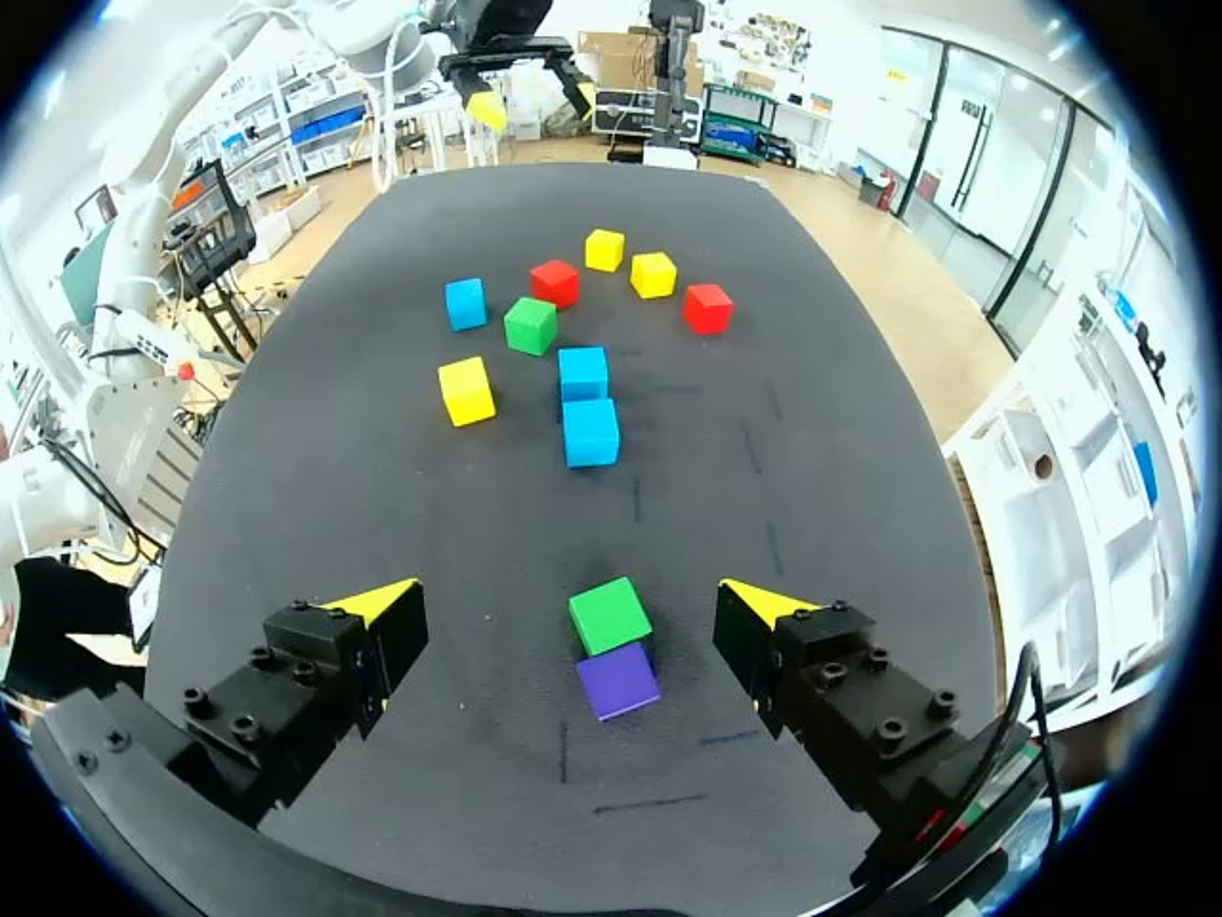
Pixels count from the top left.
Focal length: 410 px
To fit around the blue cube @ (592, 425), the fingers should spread 3.1 cm.
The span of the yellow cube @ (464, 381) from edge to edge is 3.1 cm.
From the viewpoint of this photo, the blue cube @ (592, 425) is 23.3 cm away.
